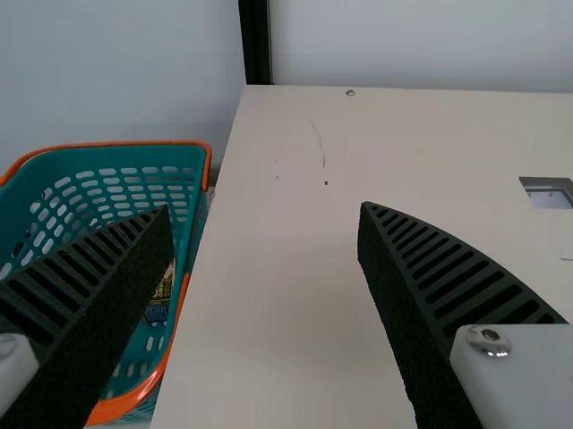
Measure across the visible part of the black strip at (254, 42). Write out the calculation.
Actual size ~ 4.0 cm
Edge pixels: (242, 43), (269, 41)
Size in the image = sqrt((269 - 242)**2 + (43 - 41)**2) = 27 px
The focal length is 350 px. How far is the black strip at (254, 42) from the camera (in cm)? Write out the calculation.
Depth = focal length * actual size / size in the image = 350 * 4.0 / 27 = 51.9 cm
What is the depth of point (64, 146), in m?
0.528
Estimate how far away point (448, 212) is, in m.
0.378
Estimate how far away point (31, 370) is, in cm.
6.5
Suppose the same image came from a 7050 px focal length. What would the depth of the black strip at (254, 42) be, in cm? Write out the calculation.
Depth = focal length * actual size / size in the image = 7050 * 4.0 / 27 = 1044.4 cm
